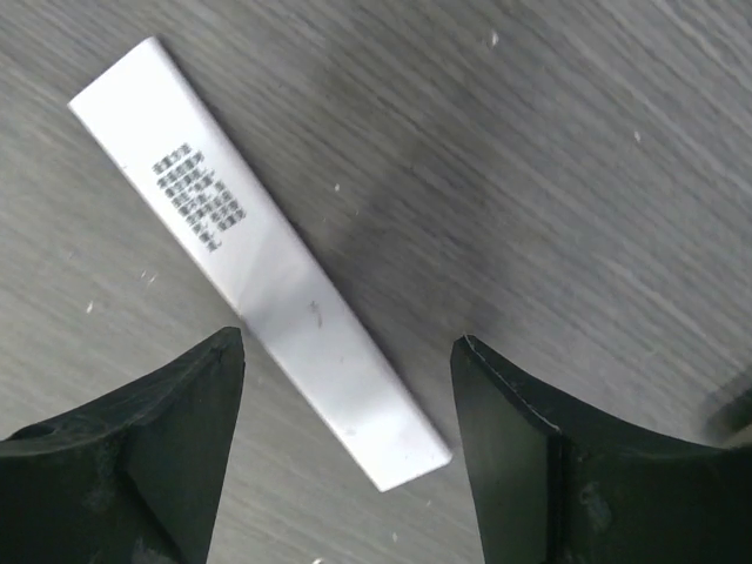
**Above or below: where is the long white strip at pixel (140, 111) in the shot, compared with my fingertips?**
Above

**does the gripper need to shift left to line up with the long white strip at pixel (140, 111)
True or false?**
True

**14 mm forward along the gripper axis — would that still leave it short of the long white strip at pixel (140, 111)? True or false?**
True

